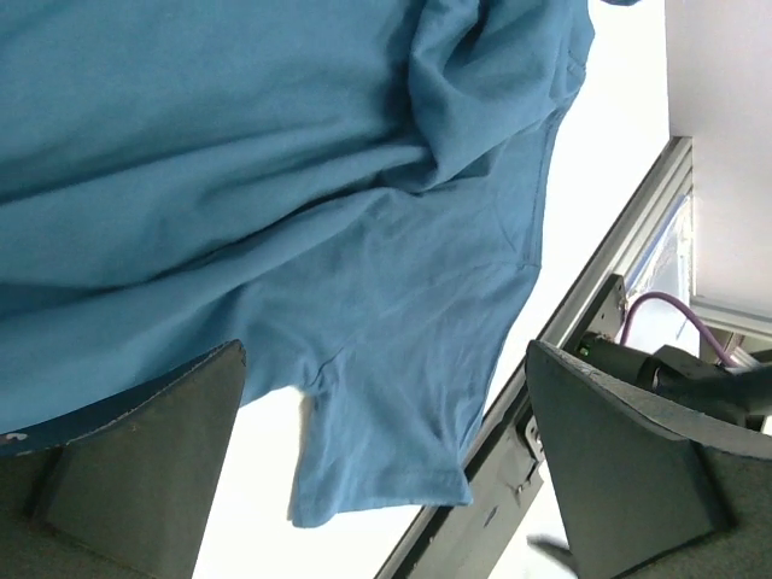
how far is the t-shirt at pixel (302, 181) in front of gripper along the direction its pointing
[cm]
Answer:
9 cm
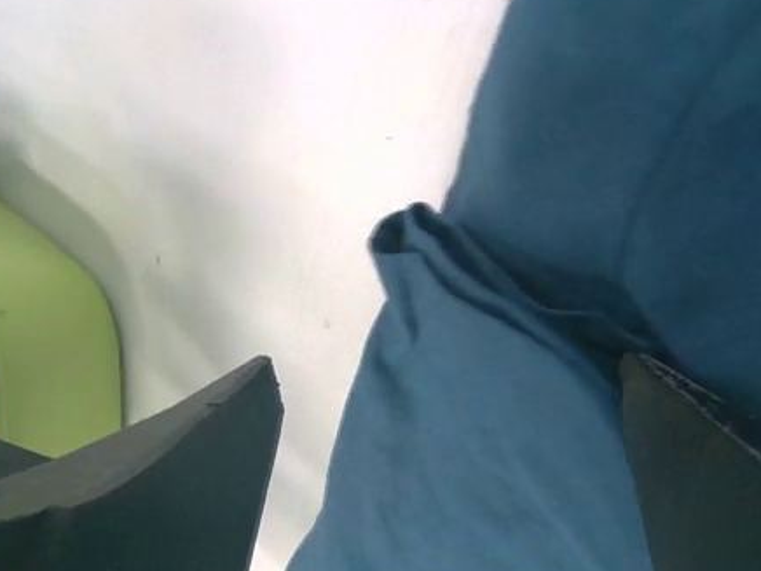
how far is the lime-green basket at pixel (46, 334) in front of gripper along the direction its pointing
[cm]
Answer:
13 cm
